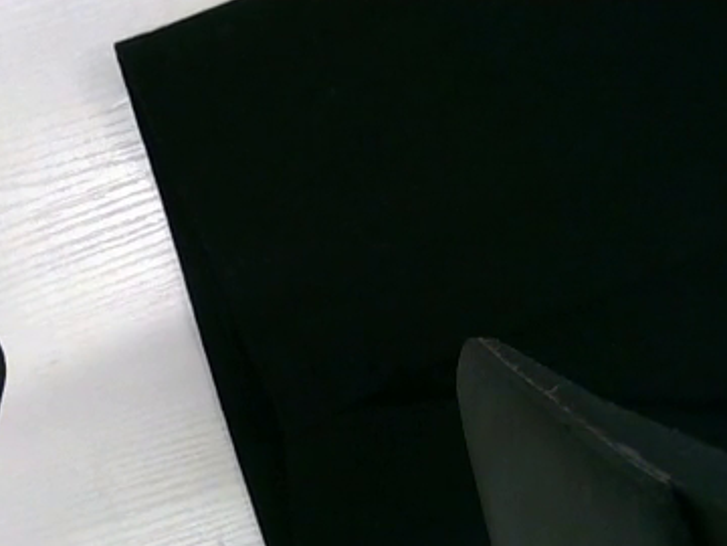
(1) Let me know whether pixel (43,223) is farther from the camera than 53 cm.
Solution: No.
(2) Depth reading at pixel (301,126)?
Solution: Approximately 30.3 cm.
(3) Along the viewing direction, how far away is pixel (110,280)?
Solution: Approximately 29.9 cm.
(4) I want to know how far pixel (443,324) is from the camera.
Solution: Approximately 31.1 cm.
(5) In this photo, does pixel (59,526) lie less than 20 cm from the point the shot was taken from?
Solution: No.
